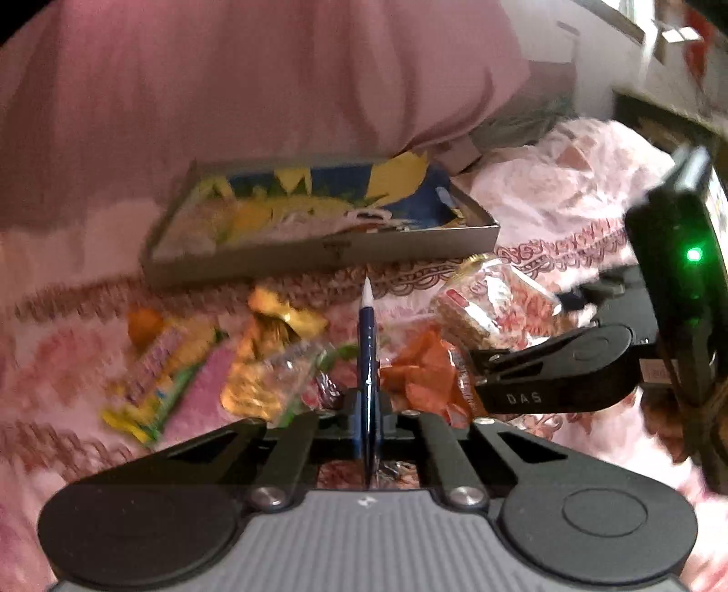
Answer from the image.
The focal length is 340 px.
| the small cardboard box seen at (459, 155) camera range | 0.56 metres |
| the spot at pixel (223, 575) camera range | 0.04 metres |
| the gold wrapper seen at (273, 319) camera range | 0.26 metres |
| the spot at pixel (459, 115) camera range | 0.50 metres |
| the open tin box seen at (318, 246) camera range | 0.29 metres |
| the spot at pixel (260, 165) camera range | 0.48 metres |
